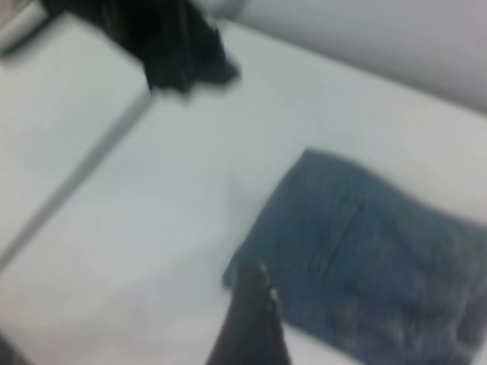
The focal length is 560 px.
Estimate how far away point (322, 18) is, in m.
0.839
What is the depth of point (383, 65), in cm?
83.2
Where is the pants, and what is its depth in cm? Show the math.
Position in the image: (366, 263)
Opposite edges: (334, 347), (407, 195)
Apparent span = √((407 − 334)² + (347 − 195)²) = 169 px
True span ≈ 19.6 cm
Distance = focal length × true span ÷ apparent span = 560 × 19.6 ÷ 169 = 64.9 cm
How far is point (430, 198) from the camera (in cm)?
66.9
